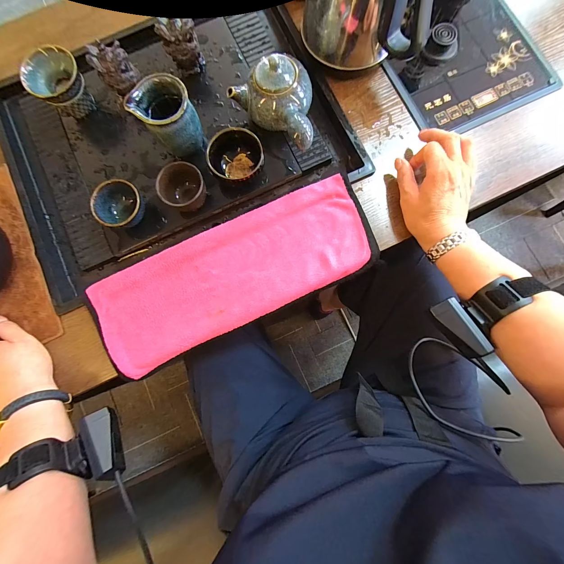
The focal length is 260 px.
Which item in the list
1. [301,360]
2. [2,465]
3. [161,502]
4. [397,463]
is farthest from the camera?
[301,360]

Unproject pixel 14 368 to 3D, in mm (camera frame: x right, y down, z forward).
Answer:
(-312, 101, 300)

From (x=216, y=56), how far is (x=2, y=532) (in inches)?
23.15

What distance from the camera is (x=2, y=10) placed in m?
1.159

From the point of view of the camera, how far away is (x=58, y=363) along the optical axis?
1.097 feet

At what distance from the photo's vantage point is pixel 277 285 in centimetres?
33.9

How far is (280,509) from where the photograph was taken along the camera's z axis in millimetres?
199

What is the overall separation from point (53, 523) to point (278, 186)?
42.2 cm

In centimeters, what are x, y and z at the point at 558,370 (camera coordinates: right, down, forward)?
(24.9, 8.0, 23.1)

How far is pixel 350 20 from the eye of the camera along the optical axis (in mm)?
334

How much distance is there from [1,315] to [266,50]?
1.771ft

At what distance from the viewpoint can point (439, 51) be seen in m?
0.383

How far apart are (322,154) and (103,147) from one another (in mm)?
332

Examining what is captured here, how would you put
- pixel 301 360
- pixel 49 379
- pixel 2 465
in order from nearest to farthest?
pixel 2 465 → pixel 49 379 → pixel 301 360

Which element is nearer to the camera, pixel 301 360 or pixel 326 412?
pixel 326 412

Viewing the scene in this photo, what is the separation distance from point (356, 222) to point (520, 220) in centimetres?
90.0

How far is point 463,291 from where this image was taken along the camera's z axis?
30.1 cm

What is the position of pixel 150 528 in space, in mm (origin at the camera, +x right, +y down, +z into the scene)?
(-213, 398, 415)

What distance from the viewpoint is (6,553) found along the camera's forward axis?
17.9cm

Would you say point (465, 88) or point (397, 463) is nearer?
point (397, 463)

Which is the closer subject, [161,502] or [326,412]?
[326,412]

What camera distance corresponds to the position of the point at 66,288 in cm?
36.2

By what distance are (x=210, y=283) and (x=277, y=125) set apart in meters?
0.235
